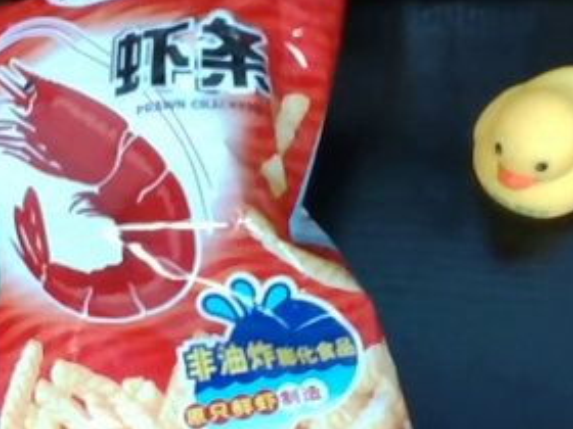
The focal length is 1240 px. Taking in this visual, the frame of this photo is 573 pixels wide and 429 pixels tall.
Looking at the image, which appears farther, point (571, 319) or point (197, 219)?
point (571, 319)

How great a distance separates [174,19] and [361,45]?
10.5 cm

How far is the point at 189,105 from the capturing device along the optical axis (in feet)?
1.237

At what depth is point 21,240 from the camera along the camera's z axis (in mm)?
372

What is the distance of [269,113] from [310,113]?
2.3 cm

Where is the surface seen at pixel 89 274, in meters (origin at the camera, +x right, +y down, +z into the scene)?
(-0.058, 0.018, 0.361)

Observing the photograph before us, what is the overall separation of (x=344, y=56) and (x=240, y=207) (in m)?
0.131

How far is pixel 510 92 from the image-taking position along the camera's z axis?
0.427m

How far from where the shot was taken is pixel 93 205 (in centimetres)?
36.9

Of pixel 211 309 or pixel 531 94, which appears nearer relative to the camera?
pixel 211 309

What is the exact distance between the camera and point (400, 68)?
1.548 ft

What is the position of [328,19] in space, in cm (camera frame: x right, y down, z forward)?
(1.3, -6.4, 41.2)

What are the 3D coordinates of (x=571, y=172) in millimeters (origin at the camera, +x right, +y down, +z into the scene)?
(91, -13, 416)

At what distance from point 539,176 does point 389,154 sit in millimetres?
61

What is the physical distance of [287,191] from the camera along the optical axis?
38.9 centimetres

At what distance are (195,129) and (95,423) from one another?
0.093 meters

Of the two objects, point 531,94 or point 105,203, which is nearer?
point 105,203

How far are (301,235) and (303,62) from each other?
0.061m

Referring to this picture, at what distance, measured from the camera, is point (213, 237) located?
1.187 feet

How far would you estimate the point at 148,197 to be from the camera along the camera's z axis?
0.366 meters

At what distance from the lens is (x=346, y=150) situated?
1.495ft
